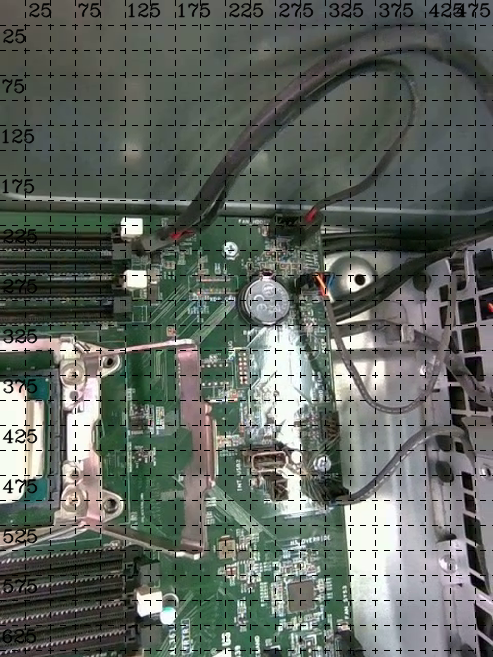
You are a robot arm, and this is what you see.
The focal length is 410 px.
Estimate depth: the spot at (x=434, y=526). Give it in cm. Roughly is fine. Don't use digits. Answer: Nineteen centimetres.
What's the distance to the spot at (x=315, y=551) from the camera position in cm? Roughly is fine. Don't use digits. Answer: Seventeen centimetres.
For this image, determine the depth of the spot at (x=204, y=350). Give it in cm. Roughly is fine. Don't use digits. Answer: Seventeen centimetres.
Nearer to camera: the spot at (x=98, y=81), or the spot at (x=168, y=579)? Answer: The spot at (x=98, y=81).
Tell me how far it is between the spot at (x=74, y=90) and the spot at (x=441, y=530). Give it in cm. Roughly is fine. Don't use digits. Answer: Twenty-three centimetres.
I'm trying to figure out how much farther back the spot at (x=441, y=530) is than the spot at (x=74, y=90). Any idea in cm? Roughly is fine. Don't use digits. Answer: Eight centimetres.
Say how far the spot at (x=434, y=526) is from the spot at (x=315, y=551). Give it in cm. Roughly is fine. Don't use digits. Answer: Seven centimetres.
